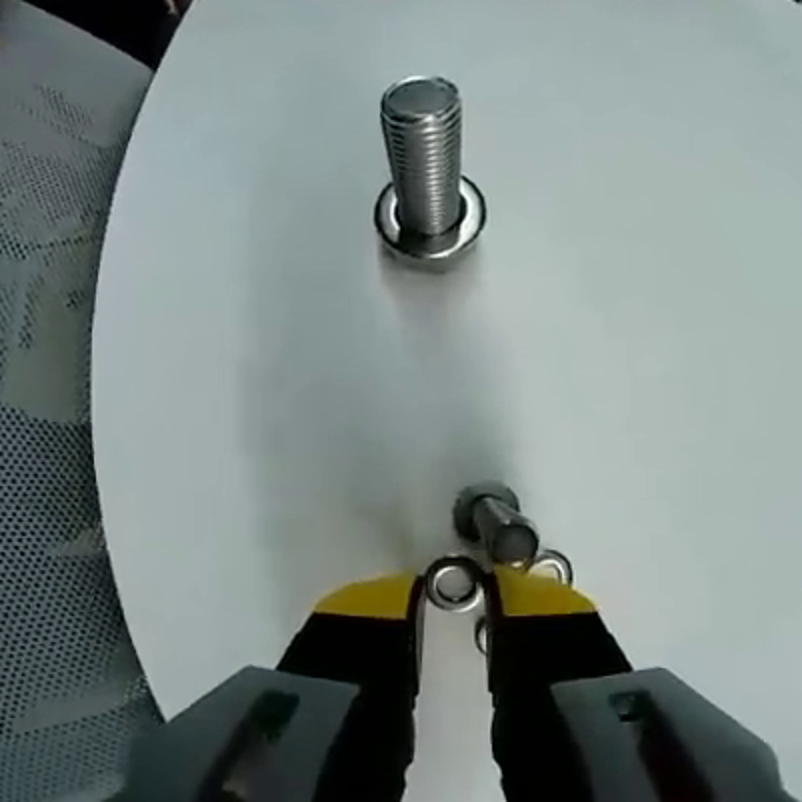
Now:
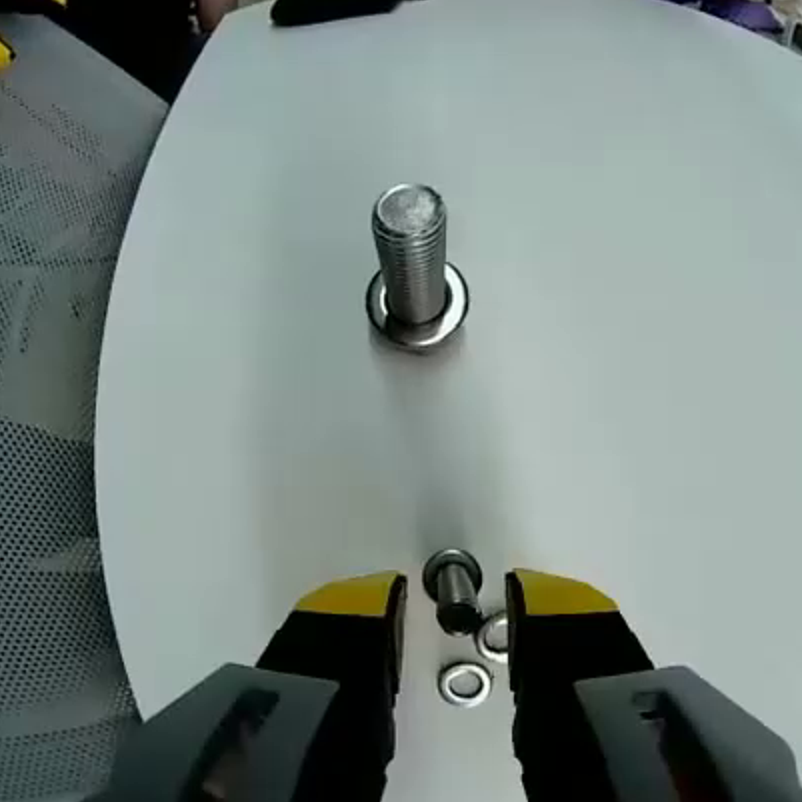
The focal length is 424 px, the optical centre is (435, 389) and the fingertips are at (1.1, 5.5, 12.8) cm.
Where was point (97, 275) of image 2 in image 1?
[88, 255]
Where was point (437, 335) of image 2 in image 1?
[453, 246]
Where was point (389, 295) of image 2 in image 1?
[400, 204]
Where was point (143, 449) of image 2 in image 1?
[140, 414]
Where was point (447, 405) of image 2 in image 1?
[467, 322]
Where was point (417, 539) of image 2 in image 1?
[440, 477]
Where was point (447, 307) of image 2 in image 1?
[462, 217]
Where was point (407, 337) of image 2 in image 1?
[421, 249]
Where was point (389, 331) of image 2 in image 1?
[401, 244]
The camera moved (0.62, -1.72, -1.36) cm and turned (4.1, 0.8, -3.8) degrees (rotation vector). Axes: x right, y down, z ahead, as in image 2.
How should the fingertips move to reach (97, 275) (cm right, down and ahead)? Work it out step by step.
In image 1: (88, 255)
Lens distortion: too large to triangulate
Estimated depth ~ 19.2 cm
Right of the camera ~ -20.9 cm
Down from the camera ~ -7.1 cm
From the fingertips = (right, down, depth) - fingertips = (-20.9, -7.1, 19.2) - (1.1, 5.5, 12.8) = (-22.0, -12.6, 6.4) cm
If I closed now, would that point be between the fingertips? no
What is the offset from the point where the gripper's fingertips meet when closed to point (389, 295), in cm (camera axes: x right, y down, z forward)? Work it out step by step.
In image 1: (400, 204)
Lens distortion: too large to triangulate
Estimated depth ~ 13.8 cm
Right of the camera = (x - centre x) * depth / focal length = (389 - 435) * 13.8 / 424 = -1.5 cm
Down from the camera = (y - centre y) * depth / focal length = (295 - 389) * 13.8 / 424 = -3.1 cm
From the fingertips = (right, down, depth) - fingertips = (-1.5, -3.1, 13.8) - (1.1, 5.5, 12.8) = (-2.6, -8.6, 1.0) cm
If I closed now, would that point be between the fingertips? no
